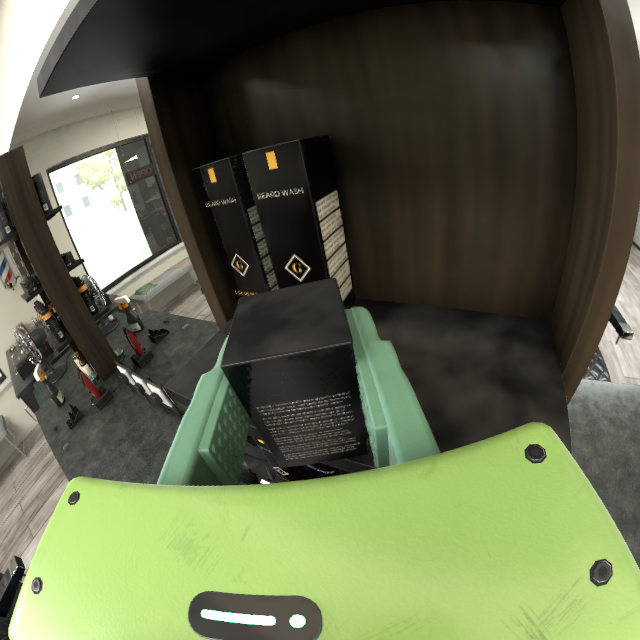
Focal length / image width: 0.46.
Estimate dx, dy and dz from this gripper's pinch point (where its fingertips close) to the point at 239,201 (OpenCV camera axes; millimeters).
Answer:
(-53, -97, 66)

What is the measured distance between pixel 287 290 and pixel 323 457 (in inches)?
3.06

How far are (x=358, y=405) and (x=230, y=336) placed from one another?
5.3 cm

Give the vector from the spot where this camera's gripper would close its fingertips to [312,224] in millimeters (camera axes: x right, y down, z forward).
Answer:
(5, -70, 50)

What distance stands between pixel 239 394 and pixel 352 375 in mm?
40

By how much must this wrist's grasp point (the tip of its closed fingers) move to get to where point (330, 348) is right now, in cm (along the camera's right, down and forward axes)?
(1.3, 0.4, -5.7)

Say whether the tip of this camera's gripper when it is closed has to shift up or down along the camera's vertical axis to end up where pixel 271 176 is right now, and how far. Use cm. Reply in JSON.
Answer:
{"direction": "up", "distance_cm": 10.3}

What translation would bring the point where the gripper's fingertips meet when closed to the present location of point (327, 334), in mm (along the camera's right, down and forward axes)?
(12, 0, -53)

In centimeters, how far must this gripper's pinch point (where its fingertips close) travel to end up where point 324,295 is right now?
3.7

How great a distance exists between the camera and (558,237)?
162 mm

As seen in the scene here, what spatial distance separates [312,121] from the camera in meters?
0.196

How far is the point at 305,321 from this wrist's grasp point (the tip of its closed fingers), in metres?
0.045

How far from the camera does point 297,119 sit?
0.199 meters

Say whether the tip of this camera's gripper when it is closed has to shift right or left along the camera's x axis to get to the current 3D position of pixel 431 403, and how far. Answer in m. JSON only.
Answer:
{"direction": "right", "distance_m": 0.078}

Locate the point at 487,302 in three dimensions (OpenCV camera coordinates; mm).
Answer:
(142, -15, 223)

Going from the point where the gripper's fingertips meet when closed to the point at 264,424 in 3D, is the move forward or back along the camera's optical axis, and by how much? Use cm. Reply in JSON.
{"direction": "back", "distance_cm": 3.7}

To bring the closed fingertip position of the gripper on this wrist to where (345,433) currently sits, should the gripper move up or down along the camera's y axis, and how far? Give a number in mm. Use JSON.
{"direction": "down", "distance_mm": 43}

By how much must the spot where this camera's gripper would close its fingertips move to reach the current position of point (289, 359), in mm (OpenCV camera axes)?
(0, 8, -56)

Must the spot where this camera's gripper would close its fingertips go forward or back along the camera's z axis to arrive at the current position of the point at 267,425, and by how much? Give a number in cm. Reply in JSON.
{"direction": "back", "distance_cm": 3.7}

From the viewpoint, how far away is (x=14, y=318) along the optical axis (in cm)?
188.2
